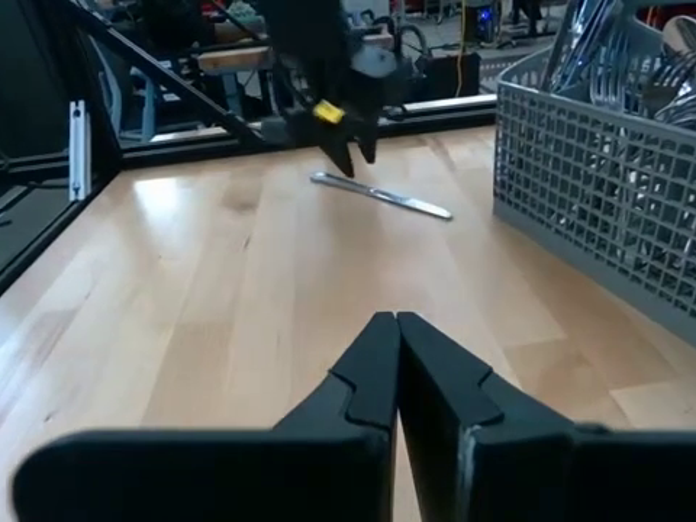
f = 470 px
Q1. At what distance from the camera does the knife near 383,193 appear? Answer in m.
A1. Depth: 0.545 m.

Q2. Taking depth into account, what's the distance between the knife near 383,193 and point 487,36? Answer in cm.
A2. They're about 452.1 cm apart.

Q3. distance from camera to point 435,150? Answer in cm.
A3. Roughly 66.5 cm.

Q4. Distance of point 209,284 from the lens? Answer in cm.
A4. Approximately 41.9 cm.

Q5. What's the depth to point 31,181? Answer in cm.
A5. 70.5 cm.

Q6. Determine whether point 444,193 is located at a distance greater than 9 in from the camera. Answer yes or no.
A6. Yes

